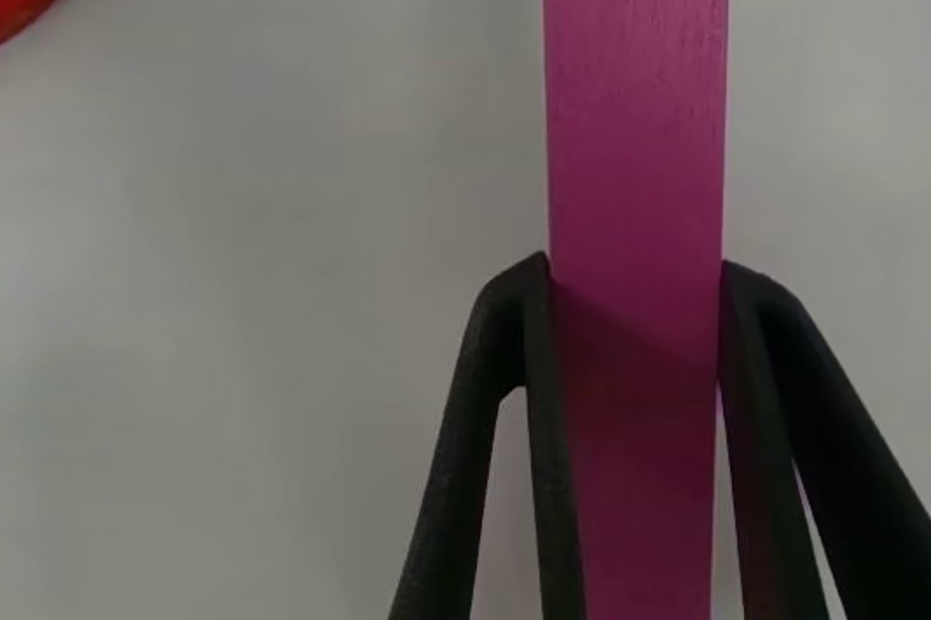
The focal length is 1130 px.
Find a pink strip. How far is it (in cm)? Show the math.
Position in the image: (634, 74)
Edges: (551, 272), (720, 272)
Apparent size = 720 - 551 = 169 px
Physical size ≈ 1.8 cm
Depth = focal length · physical size / apparent size = 1130 · 1.8 / 169 = 12.0 cm
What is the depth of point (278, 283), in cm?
15.6
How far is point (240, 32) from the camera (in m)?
0.16
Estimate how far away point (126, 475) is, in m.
0.15
